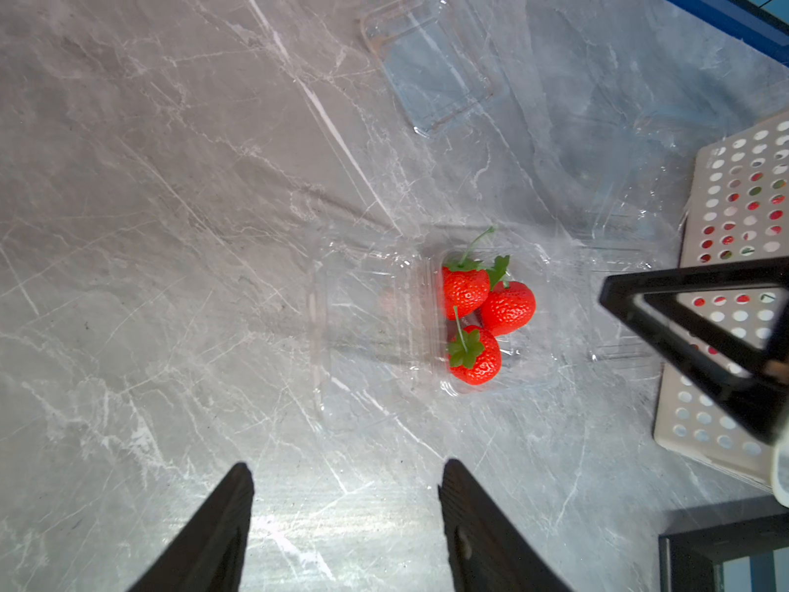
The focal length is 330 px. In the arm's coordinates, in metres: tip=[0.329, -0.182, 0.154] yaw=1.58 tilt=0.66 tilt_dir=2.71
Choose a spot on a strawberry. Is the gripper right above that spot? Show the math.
Strawberry: at (473, 348)
Spot straight below the gripper: (287, 394)
Gap right in the picture: about 0.125 m
Gap up in the picture: about 0.028 m
Picture right, in the arm's axes = (cos(yaw), sin(yaw)) = (cos(1.58), sin(1.58)) = (-0.009, 1.000)
Picture up, in the arm's axes = (-sin(yaw), cos(yaw)) = (-1.000, -0.009)
Move = gap right * picture right + gap up * picture up = 0.125 * (-0.009, 1.000) + 0.028 * (-1.000, -0.009) = (-0.029, 0.125) m
Target = tip + move = (0.329, -0.182) + (-0.029, 0.125) = (0.300, -0.057) m
Length of the move = sqrt((-0.029)^2 + 0.125^2) = 0.128 m
Lined up (within 0.02 m)? 0.128 >= 0.02, so no
